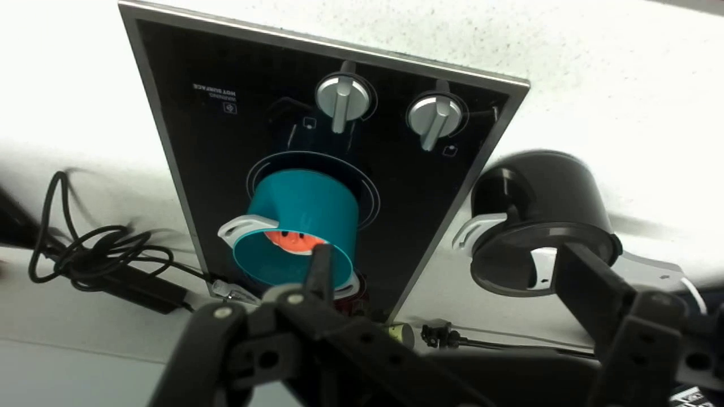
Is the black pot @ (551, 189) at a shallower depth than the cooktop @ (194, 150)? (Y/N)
Y
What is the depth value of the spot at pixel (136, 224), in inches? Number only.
21.1
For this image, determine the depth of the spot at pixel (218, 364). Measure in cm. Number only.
9.1
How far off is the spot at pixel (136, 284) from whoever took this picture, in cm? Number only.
63.8
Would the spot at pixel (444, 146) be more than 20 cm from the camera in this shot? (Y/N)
Y
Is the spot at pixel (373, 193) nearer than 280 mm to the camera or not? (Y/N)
N
